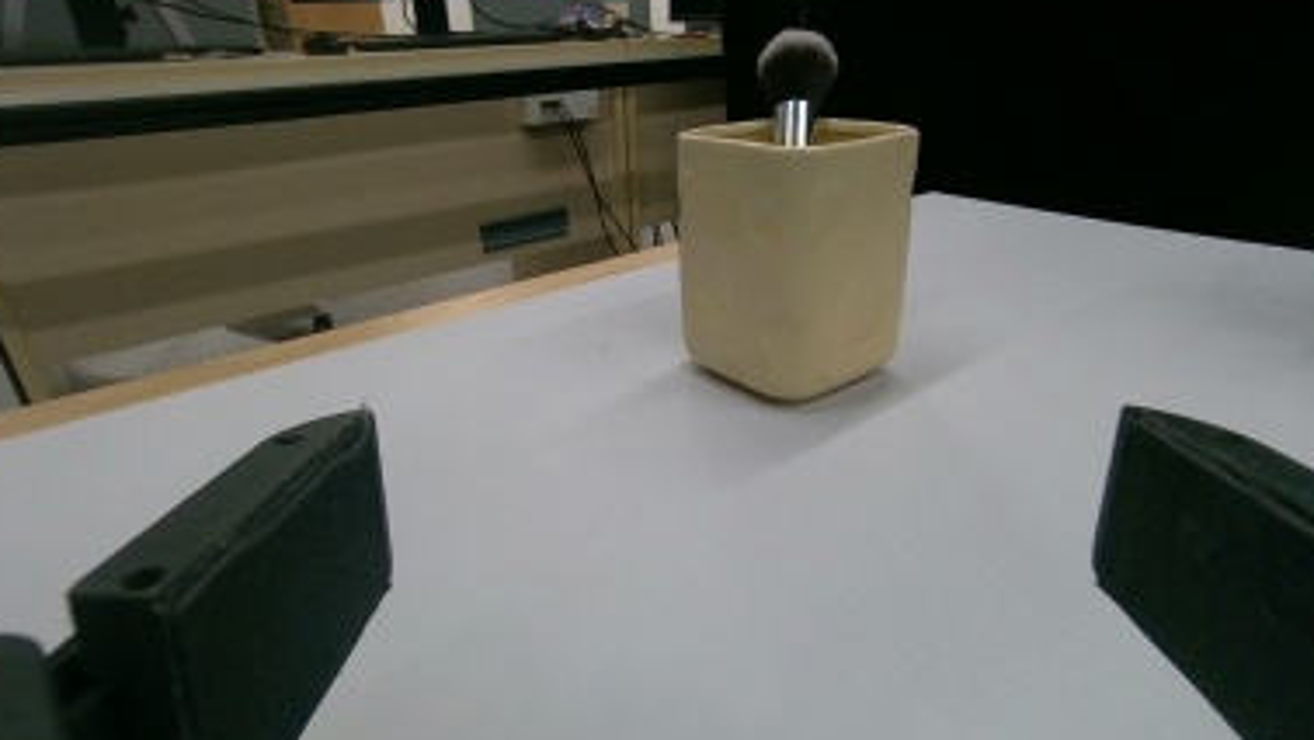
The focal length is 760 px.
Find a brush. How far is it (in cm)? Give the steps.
Pixel: (797, 57)
Endpoints: (766, 86), (829, 86)
Apparent size = 829 - 766 = 63 px
Actual size: about 2.8 cm
Distance from the camera = focal length * actual size / apparent size = 760 * 2.8 / 63 = 33.8 cm
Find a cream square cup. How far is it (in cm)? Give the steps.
Pixel: (797, 210)
Endpoints: (799, 147), (799, 401)
Apparent size = 401 - 147 = 254 px
Actual size: about 10.3 cm
Distance from the camera = focal length * actual size / apparent size = 760 * 10.3 / 254 = 30.8 cm
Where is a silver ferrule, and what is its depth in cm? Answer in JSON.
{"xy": [794, 112], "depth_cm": 33.8}
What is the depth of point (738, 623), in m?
0.212
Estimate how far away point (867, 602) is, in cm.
21.7
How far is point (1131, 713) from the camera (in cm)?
17.9
